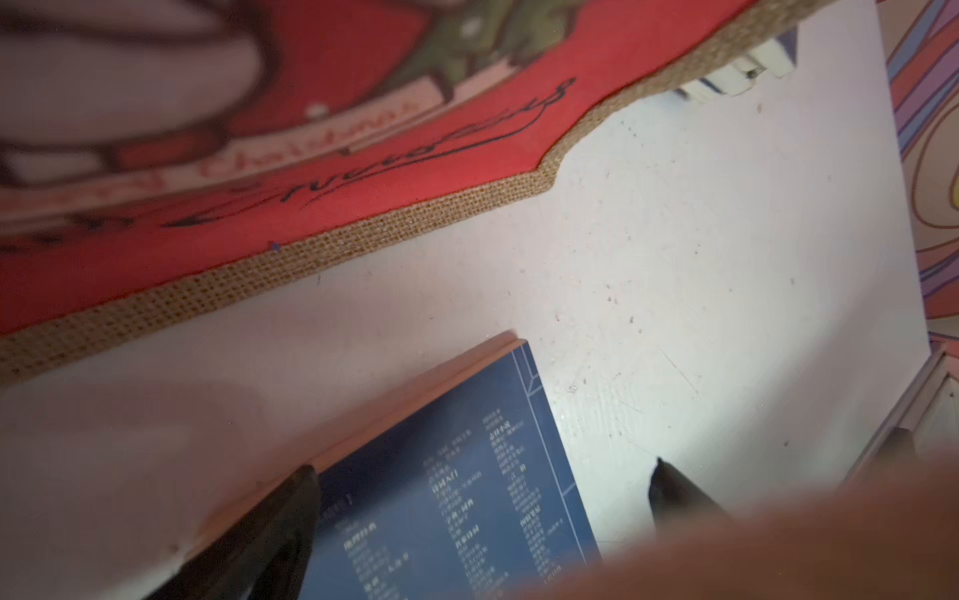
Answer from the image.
Moving straight along its axis, the tool tip reaches the level of the navy book @ 454,515 after 23 mm.
The gripper is lined up with the navy book @ 454,515 once it moves 11 mm to the left and 50 mm down.
